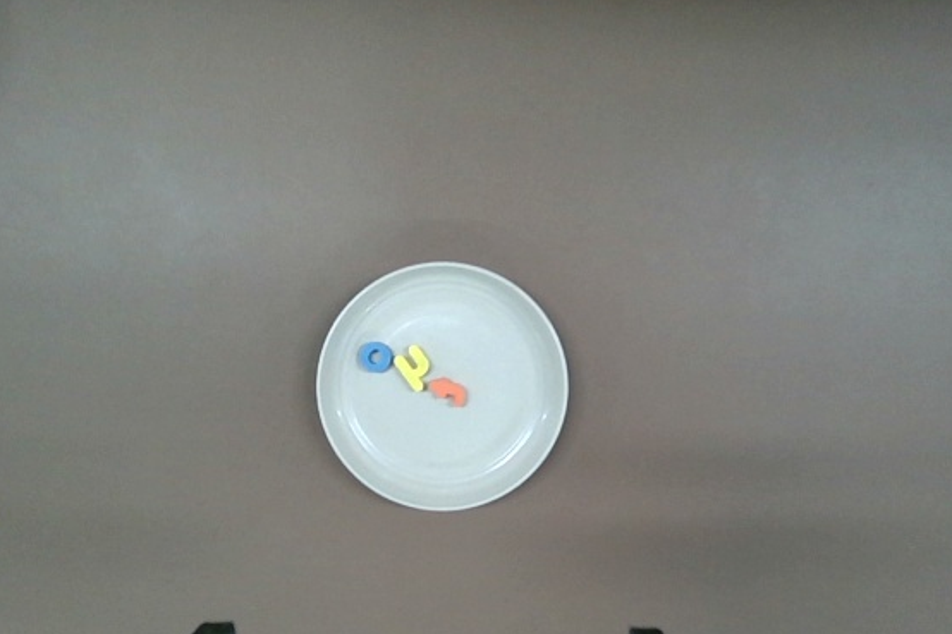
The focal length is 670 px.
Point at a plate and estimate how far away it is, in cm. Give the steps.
Location: (430, 452)
Opposite edges: (317, 386), (567, 386)
Apparent span = 567 - 317 = 250 px
Real span ≈ 19.9 cm
Distance = focal length × real span / apparent span = 670 × 19.9 / 250 = 53.3 cm
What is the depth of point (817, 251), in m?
0.54
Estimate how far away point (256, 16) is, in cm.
50.5
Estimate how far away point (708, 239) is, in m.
0.54
